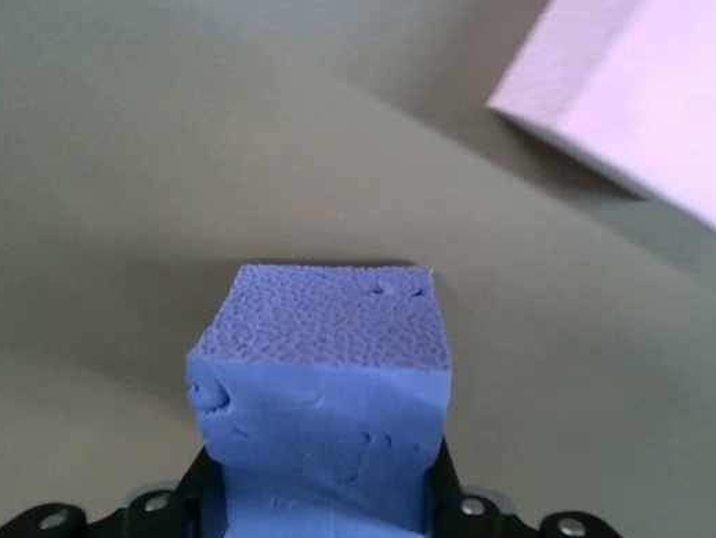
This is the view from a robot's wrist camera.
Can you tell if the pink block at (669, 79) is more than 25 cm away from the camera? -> nope
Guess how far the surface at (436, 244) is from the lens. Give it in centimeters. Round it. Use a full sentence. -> From the lens, the surface at (436, 244) is about 17 cm away.
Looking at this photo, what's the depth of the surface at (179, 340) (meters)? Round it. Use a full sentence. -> The distance from the camera to the surface at (179, 340) is 0.19 m.
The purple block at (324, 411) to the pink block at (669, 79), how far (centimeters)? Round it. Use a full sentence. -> Going straight from the purple block at (324, 411) to the pink block at (669, 79) covers 10 cm.
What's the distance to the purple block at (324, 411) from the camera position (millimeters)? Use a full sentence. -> The distance between the lens and the purple block at (324, 411) is 128 mm.
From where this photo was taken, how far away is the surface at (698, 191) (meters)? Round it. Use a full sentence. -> The surface at (698, 191) is at a depth of 0.11 m.
